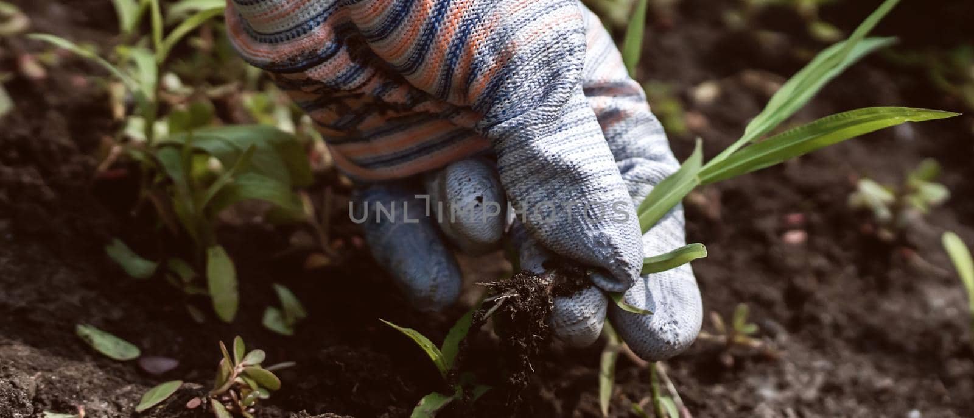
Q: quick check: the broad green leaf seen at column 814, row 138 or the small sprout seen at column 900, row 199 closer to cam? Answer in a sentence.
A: The broad green leaf is the nearer one.
